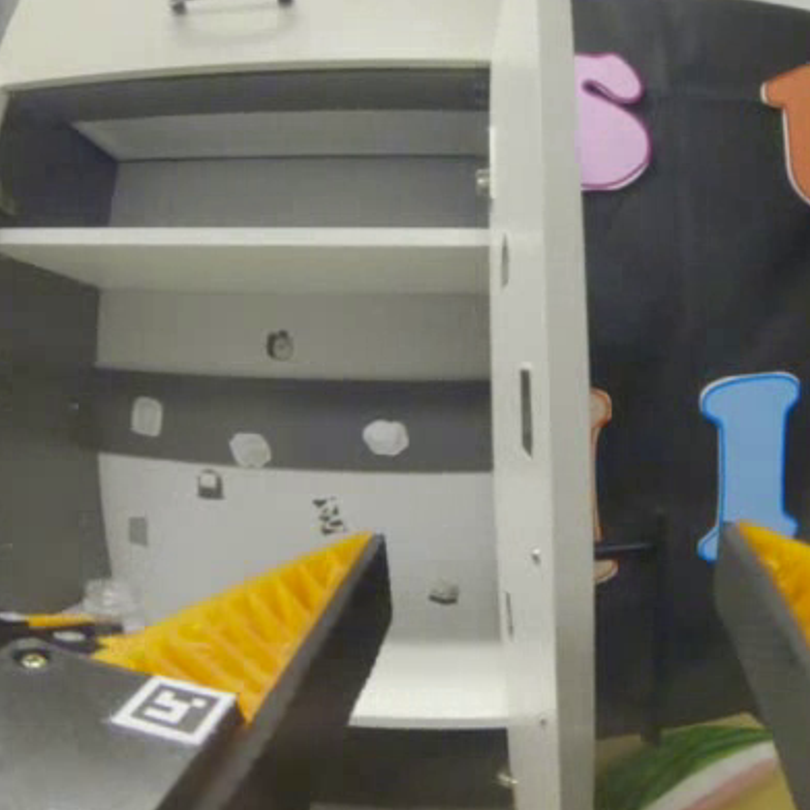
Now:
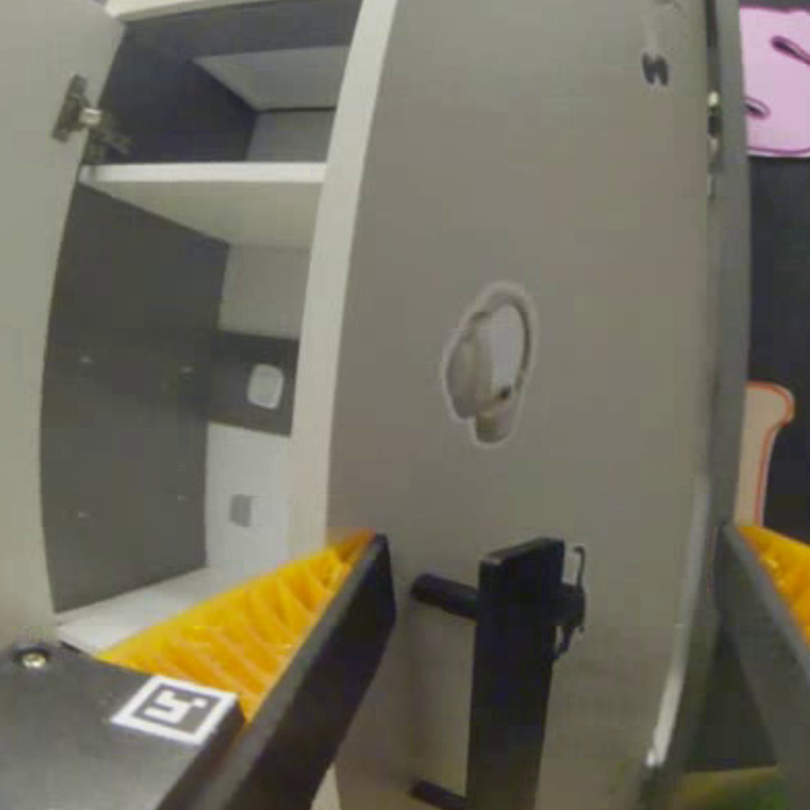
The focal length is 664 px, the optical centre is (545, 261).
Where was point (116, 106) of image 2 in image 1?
[4, 173]
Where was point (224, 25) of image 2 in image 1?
[98, 95]
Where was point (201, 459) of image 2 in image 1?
[96, 487]
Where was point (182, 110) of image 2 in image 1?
[56, 170]
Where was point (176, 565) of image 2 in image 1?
[88, 585]
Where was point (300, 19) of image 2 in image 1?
[174, 92]
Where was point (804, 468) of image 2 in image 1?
[624, 459]
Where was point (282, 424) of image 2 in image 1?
[171, 449]
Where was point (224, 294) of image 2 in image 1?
[100, 335]
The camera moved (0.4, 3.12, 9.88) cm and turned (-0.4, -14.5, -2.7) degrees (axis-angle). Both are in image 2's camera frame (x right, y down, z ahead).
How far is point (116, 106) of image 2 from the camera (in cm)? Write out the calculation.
Same point in image 1: (4, 173)
Lens distortion: too large to triangulate
Depth by eye ≈ 46.1 cm
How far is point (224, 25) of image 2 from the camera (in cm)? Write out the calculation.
Same point in image 1: (98, 95)
Lens distortion: too large to triangulate
Depth by eye ≈ 46.9 cm
